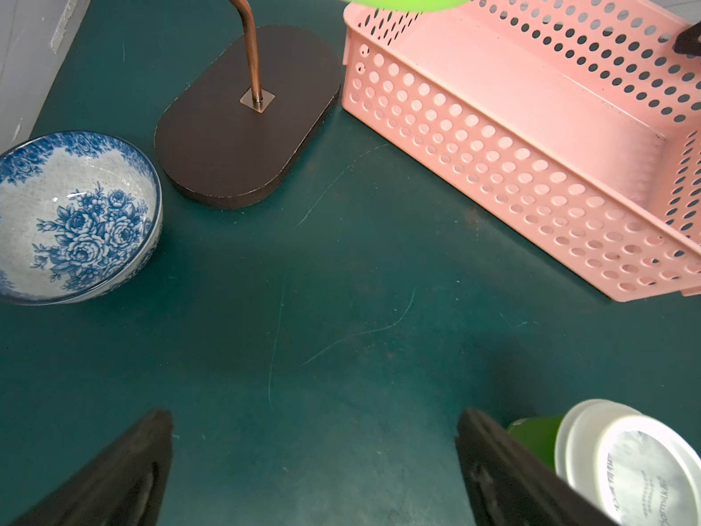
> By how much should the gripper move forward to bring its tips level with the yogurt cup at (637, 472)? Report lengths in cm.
2.6 cm
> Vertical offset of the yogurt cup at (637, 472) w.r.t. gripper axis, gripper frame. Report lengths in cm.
down by 6.8 cm
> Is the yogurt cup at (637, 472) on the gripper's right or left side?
right
